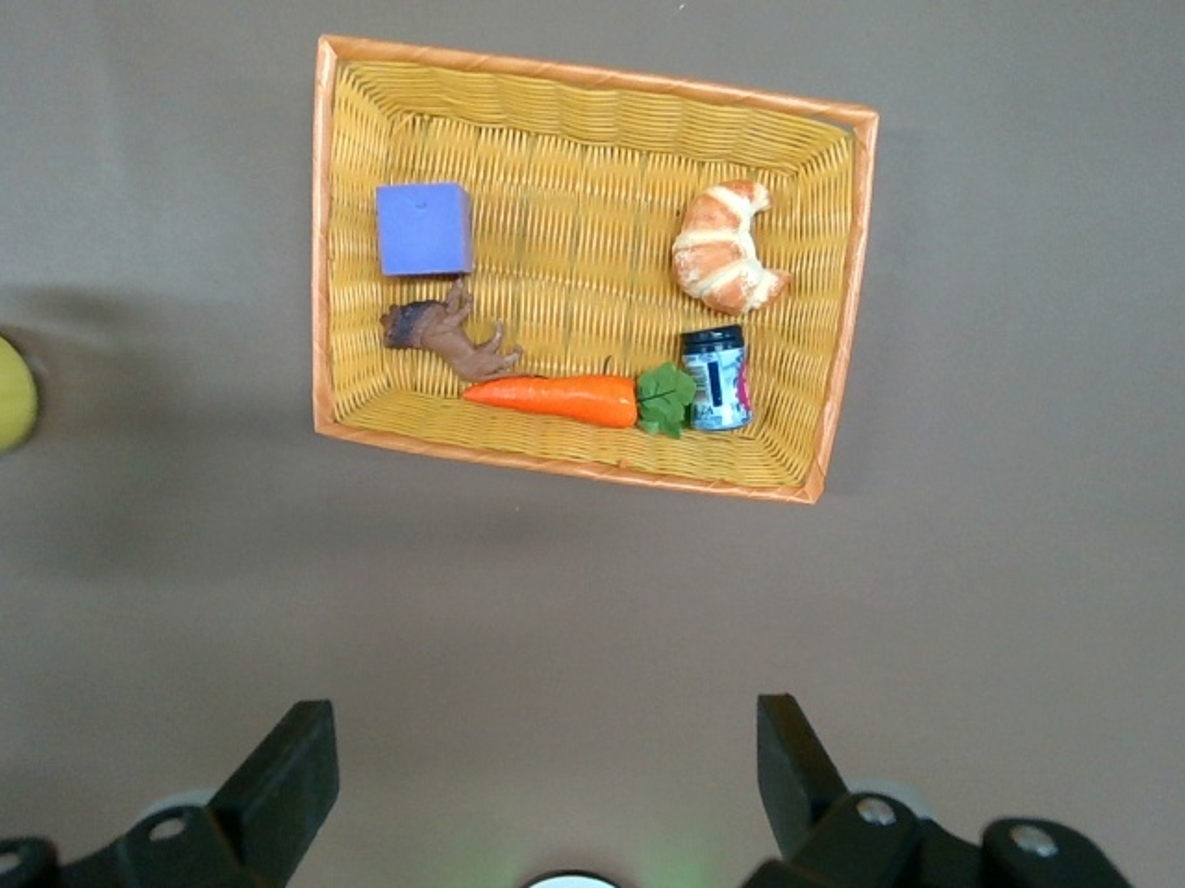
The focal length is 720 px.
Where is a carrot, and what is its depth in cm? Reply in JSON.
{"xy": [589, 398], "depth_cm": 55.7}
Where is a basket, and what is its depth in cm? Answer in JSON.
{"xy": [582, 165], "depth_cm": 55.7}
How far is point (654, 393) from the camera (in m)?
0.555
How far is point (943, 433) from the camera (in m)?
0.587
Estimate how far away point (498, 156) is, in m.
0.556
